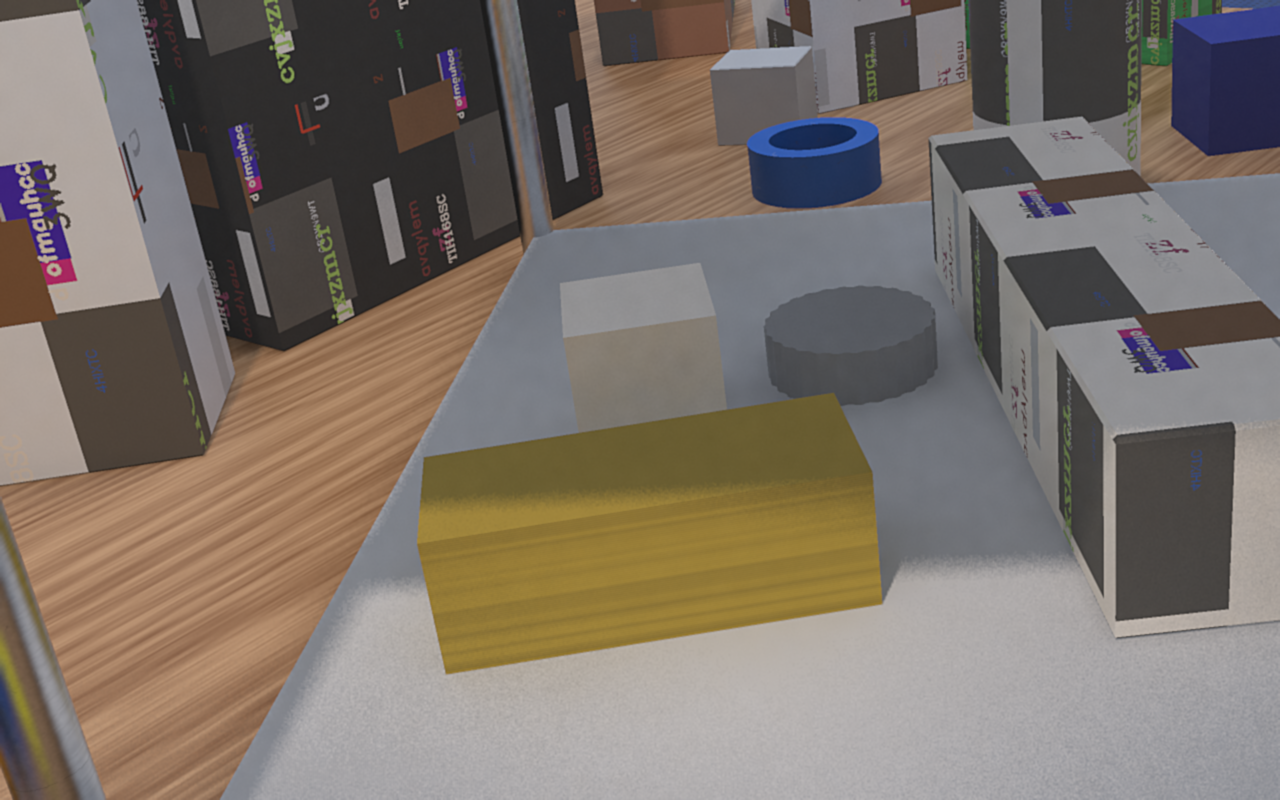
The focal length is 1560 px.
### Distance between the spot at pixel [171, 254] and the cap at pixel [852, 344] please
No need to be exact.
190 millimetres

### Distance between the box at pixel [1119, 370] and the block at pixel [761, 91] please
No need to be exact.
360 millimetres

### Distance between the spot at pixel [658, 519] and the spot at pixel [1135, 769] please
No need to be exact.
91 millimetres

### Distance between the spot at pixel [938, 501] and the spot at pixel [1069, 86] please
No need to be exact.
206 millimetres

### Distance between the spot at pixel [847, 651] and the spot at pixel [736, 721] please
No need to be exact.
27 millimetres

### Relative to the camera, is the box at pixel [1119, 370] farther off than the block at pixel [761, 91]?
No

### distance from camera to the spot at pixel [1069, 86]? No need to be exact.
480 millimetres

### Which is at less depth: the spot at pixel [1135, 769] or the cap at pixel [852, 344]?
The spot at pixel [1135, 769]

